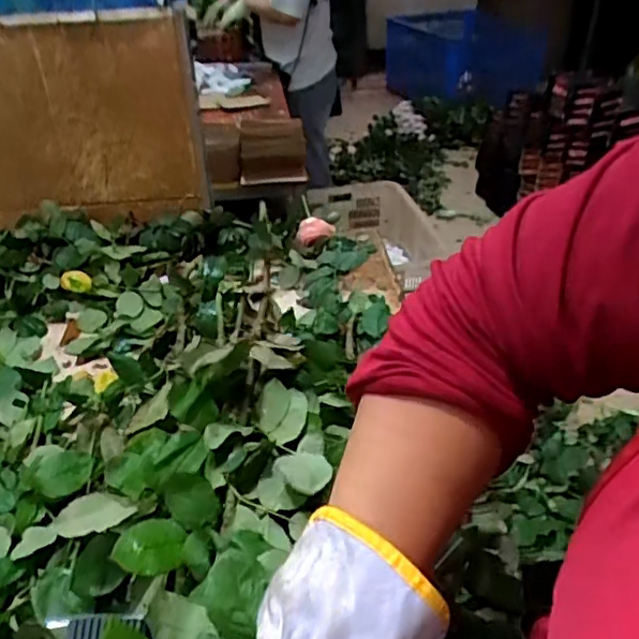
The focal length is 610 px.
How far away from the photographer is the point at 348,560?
28.8 cm

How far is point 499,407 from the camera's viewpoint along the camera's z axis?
30.8cm

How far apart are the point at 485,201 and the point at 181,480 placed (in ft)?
7.611

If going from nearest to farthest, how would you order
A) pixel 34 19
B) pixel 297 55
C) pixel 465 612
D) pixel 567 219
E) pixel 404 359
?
pixel 567 219 → pixel 404 359 → pixel 465 612 → pixel 34 19 → pixel 297 55

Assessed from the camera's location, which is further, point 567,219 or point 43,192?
point 43,192

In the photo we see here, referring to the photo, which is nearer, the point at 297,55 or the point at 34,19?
the point at 34,19

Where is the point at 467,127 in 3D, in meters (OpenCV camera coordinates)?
(0.642, -0.832, 2.644)

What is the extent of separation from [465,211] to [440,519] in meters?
2.353

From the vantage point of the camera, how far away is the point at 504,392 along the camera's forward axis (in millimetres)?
307

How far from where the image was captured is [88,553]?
43.6cm

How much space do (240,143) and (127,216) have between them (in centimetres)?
34.6

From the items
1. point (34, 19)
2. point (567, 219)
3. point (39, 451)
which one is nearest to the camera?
point (567, 219)

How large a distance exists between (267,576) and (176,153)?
0.756m

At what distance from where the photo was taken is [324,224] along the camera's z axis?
0.999m

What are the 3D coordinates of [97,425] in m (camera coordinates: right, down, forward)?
(-0.229, 0.109, 0.629)

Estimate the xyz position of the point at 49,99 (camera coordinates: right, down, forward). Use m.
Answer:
(-0.392, -0.320, 0.889)

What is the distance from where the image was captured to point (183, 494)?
43.0 cm

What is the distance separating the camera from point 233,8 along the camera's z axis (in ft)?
5.707

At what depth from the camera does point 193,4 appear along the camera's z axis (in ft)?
6.456

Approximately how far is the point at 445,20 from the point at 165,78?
5.552 feet

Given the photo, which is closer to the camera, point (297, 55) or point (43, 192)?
point (43, 192)

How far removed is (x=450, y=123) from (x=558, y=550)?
6.334ft

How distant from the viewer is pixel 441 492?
12.57 inches
